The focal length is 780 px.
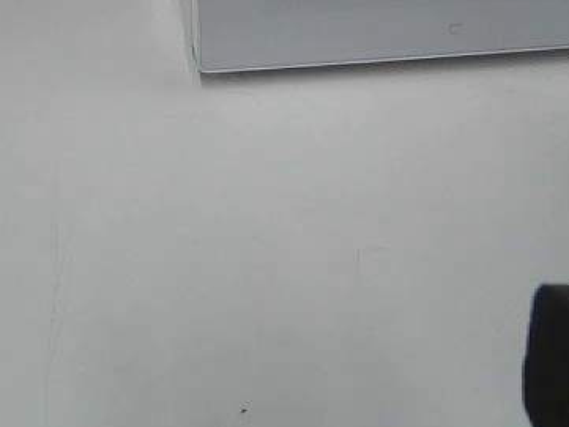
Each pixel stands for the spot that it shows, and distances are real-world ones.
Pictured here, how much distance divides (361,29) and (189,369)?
24.6 centimetres

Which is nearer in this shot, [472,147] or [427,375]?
[427,375]

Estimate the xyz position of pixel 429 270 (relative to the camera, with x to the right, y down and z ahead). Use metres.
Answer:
(0.080, 0.031, 0.442)

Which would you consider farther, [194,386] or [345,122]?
[345,122]

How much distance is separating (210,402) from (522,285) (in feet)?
0.596

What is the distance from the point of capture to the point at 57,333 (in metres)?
0.404

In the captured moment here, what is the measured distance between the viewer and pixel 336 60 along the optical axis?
52.4cm

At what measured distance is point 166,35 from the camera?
55.5 centimetres

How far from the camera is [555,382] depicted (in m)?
0.118

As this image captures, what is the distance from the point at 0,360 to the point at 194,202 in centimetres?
14.0

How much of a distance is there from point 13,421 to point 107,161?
6.67 inches

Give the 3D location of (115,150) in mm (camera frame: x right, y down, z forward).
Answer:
(-107, -40, 484)

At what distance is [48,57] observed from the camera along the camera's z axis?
53.4cm

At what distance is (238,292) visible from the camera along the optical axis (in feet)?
1.400

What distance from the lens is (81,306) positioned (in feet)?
1.361

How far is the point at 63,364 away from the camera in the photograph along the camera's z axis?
39.4 cm

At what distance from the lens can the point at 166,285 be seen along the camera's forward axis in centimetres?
42.6

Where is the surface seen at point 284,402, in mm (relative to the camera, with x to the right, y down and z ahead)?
(0, 92, 390)

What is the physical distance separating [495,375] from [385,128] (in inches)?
6.85

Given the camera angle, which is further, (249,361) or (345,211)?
(345,211)

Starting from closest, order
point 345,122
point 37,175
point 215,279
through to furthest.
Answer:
point 215,279 → point 37,175 → point 345,122

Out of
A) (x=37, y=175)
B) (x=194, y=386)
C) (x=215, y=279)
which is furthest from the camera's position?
(x=37, y=175)

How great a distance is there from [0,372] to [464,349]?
23.6 cm
